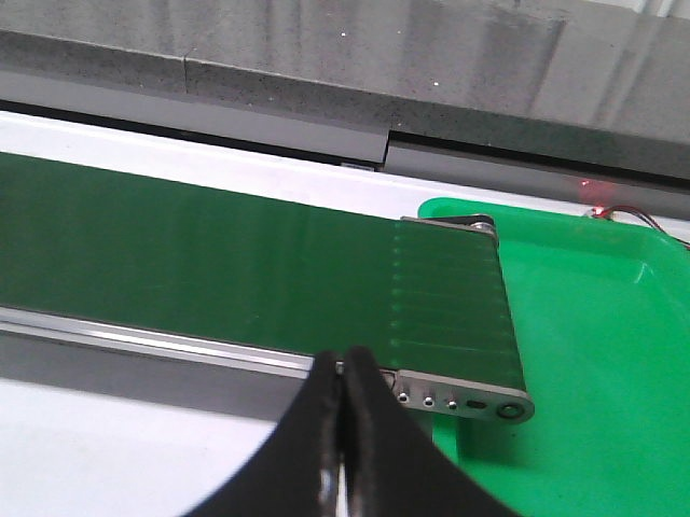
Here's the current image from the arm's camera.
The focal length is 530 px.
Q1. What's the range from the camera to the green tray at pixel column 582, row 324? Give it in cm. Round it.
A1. approximately 46 centimeters

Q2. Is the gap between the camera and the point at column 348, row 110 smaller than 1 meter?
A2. yes

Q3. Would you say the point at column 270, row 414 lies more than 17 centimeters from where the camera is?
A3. yes

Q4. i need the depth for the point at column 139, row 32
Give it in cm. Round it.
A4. approximately 58 centimeters

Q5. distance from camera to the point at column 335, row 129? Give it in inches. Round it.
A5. approximately 23 inches

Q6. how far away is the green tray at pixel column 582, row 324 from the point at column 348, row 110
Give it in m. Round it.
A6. approximately 0.31 meters

